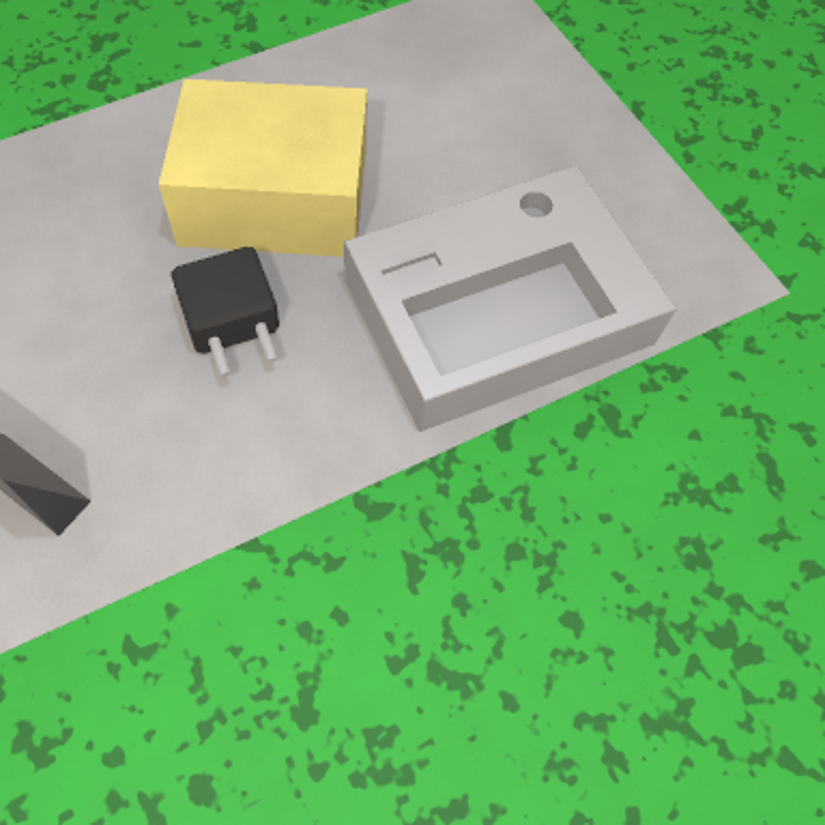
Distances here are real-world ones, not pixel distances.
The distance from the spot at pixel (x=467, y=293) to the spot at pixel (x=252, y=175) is 4 in.
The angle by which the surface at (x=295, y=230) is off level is 90°.
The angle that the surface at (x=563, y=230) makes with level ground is 0°.
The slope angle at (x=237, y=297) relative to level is 1°.
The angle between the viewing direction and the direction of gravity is 27°.
